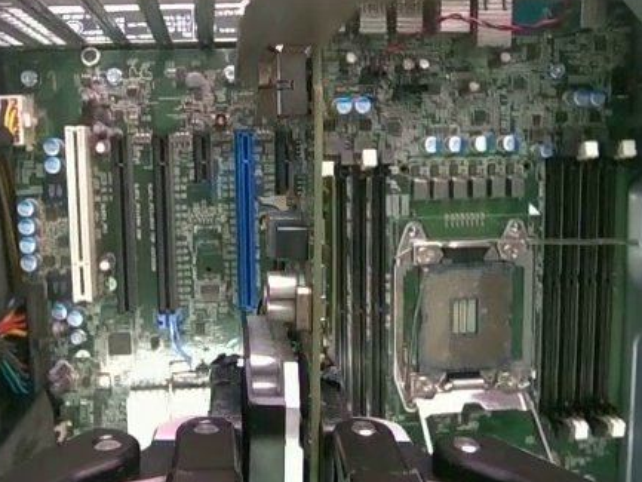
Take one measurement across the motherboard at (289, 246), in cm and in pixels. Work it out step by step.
True span ≈ 31.2 cm
Edge pixels: (20, 246), (619, 246)
Span in the image = 619 - 20 = 599 px
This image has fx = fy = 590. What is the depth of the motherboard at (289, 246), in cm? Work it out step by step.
Depth = focal length · true span / span in the image = 590 · 31.2 / 599 = 30.7 cm
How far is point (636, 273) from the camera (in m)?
0.31
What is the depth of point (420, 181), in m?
0.30
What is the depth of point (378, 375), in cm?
31.0
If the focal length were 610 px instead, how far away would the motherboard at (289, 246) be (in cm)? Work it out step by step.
Depth = focal length · true span / span in the image = 610 · 31.2 / 599 = 31.8 cm
